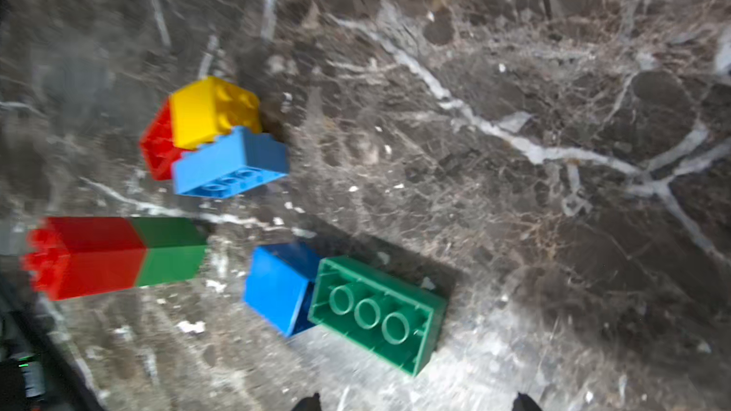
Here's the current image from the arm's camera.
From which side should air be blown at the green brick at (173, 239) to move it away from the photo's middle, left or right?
right
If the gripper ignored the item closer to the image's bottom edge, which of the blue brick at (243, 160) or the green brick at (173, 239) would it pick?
the blue brick
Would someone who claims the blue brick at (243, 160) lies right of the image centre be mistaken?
yes
